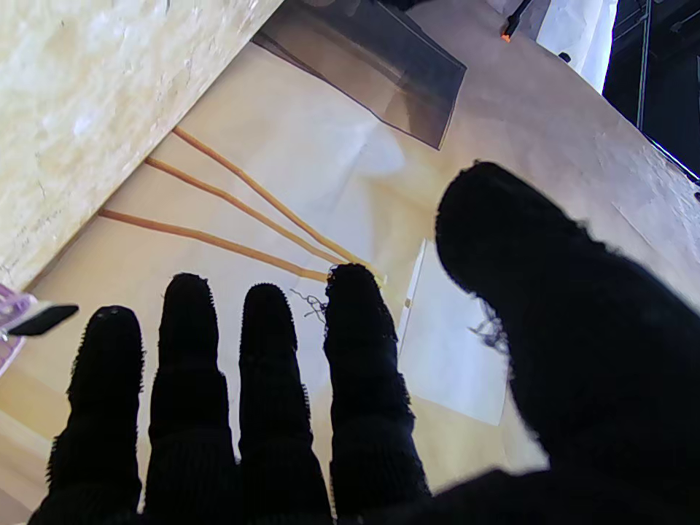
What distance is the point at 488,30 from the camera at? I need it in inches. Tell me briefly.
Around 39.4 inches.
Tell me the distance from the viewpoint to the point at 662,203. I need it in inches. Tell me briefly.
That's 39.4 inches.
Compare the depth of the point at 631,76 and the point at 413,231; which is closer to the camera? Tell me briefly.
The point at 413,231, it seems.
With the point at 114,76 as zero, what's the depth of the point at 606,214? I need it in inches. Tell me briefly.
The point at 606,214 is 22.2 inches farther back.
